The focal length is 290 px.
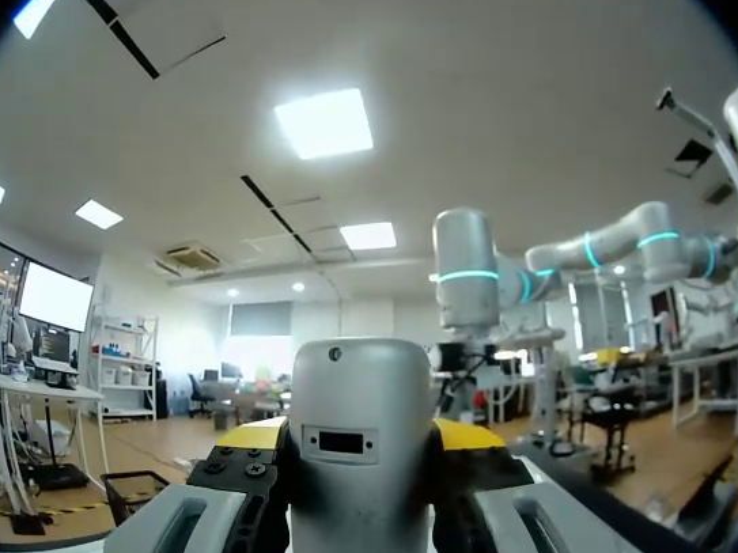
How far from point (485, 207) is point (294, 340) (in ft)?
13.438

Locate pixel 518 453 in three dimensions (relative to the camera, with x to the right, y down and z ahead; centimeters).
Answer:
(38.6, 44.2, 56.0)

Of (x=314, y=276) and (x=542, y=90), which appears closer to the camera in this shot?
(x=542, y=90)

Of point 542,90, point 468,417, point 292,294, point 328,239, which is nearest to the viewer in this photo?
point 468,417

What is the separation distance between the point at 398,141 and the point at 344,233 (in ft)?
5.101

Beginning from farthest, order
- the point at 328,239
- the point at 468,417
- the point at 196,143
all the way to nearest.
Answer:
the point at 328,239 → the point at 196,143 → the point at 468,417

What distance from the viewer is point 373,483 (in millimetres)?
69

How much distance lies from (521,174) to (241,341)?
550.3 centimetres

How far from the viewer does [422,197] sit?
110.95 inches

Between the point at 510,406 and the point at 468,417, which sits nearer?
the point at 468,417

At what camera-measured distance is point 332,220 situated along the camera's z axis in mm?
3191

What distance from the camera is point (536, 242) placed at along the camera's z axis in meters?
3.611

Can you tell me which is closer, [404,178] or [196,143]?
[196,143]

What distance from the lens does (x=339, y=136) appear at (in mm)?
1927

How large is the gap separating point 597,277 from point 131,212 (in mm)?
6737

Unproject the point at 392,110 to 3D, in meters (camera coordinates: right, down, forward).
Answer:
(0.163, -1.167, 1.778)

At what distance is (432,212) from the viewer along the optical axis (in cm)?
307.5

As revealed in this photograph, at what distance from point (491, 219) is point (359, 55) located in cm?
244.6

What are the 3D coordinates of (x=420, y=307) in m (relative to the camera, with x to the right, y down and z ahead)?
(0.964, 0.578, 5.295)

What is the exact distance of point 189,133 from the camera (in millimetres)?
1704

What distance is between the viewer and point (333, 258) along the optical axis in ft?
13.841

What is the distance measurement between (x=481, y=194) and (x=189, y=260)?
4102 millimetres

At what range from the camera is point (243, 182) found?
2393 mm
